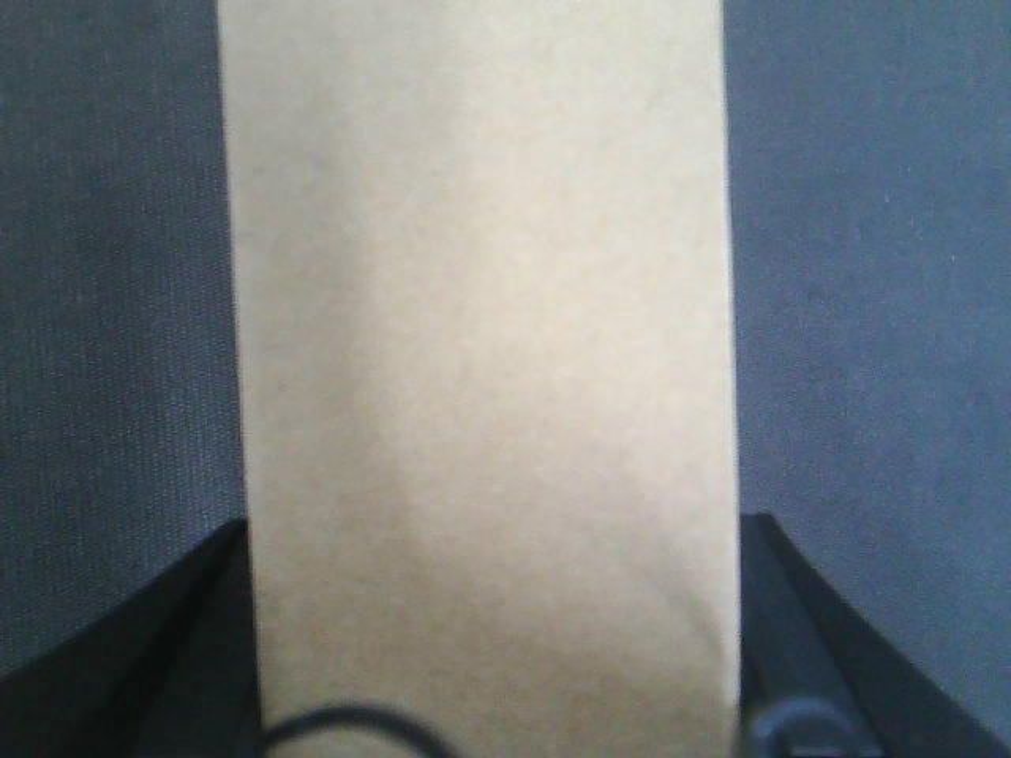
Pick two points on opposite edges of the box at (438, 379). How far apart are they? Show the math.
Physical size: about 4.9 cm
Endpoints: (243, 386), (732, 370)
Size in the image = sqrt((732 - 243)^2 + (386 - 370)^2) = 489 px
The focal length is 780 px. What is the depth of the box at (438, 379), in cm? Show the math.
Distance from the camera = focal length * physical size / size in the image = 780 * 4.9 / 489 = 7.8 cm
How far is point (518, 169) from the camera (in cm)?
7.8
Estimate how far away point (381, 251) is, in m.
0.08
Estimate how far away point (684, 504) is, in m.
0.08
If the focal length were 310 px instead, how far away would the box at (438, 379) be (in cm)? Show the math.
Distance from the camera = focal length * physical size / size in the image = 310 * 4.9 / 489 = 3.1 cm
